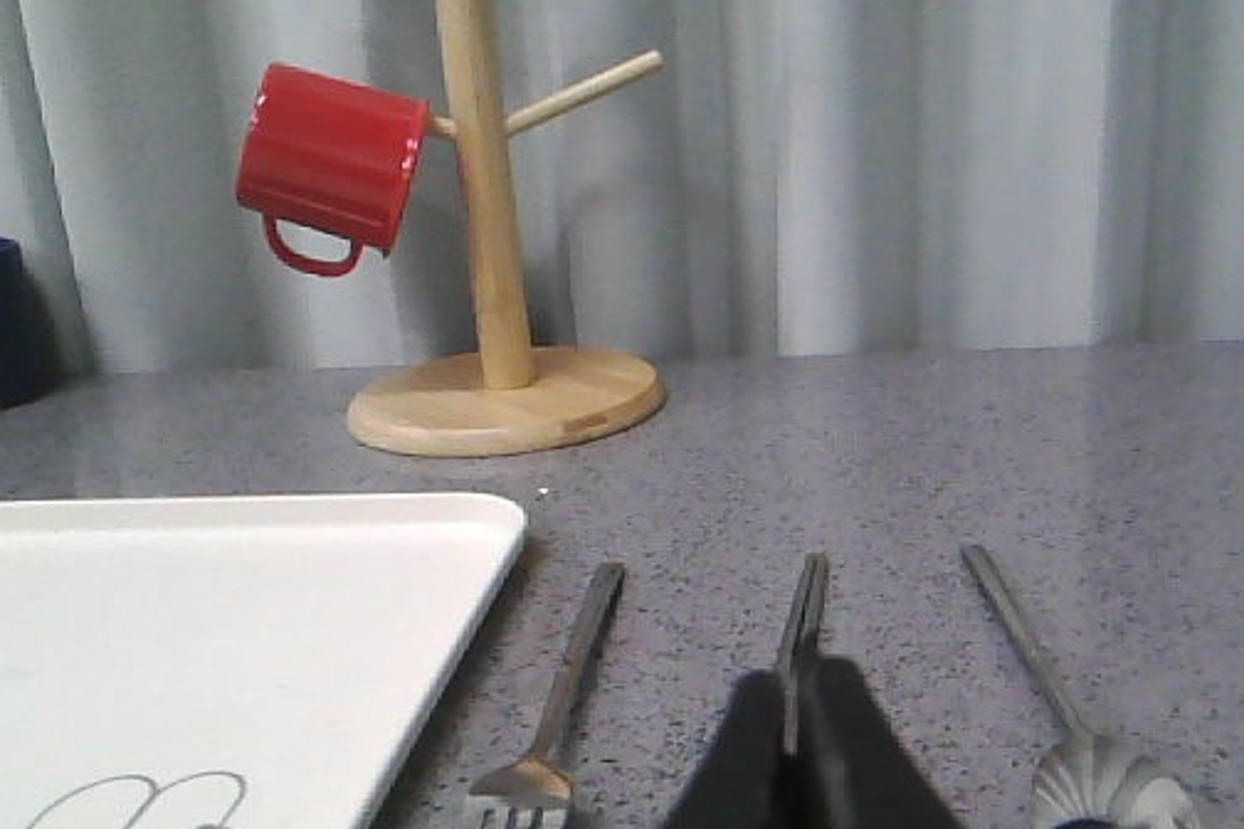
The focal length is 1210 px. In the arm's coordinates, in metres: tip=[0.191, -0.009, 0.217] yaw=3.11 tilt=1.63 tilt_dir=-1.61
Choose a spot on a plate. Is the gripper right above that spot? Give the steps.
Plate: at (223, 667)
Where the gripper would land: below the picture
Offset right in the picture ≈ -0.174 m
Offset up in the picture ≈ 0.219 m
Picture right, in the arm's axes = (cos(yaw), sin(yaw)) = (cos(3.11), sin(3.11)) = (-1.000, 0.032)
Picture up, in the arm's axes = (-sin(yaw), cos(yaw)) = (-0.032, -1.000)
Move = offset right * picture right + offset up * picture up = -0.174 * (-1.000, 0.032) + 0.219 * (-0.032, -1.000) = (0.167, -0.225) m
Target = tip + move = (0.191, -0.009) + (0.167, -0.225) = (0.358, -0.234) m
Length of the move = sqrt(0.167^2 + (-0.225)^2) = 0.280 m
Lined up (within 0.02 m)? 0.280 >= 0.02, so no
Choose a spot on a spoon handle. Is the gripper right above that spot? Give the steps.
Spoon handle: at (978, 561)
Where the gripper would land: below the picture
Offset right in the picture ≈ 0.056 m
Offset up in the picture ≈ 0.276 m
Picture right, in the arm's axes = (cos(yaw), sin(yaw)) = (cos(3.11), sin(3.11)) = (-1.000, 0.032)
Picture up, in the arm's axes = (-sin(yaw), cos(yaw)) = (-0.032, -1.000)
Move = offset right * picture right + offset up * picture up = 0.056 * (-1.000, 0.032) + 0.276 * (-0.032, -1.000) = (-0.065, -0.274) m
Target = tip + move = (0.191, -0.009) + (-0.065, -0.274) = (0.126, -0.283) m
Length of the move = sqrt((-0.065)^2 + (-0.274)^2) = 0.282 m
Lined up (within 0.02 m)? 0.282 >= 0.02, so no
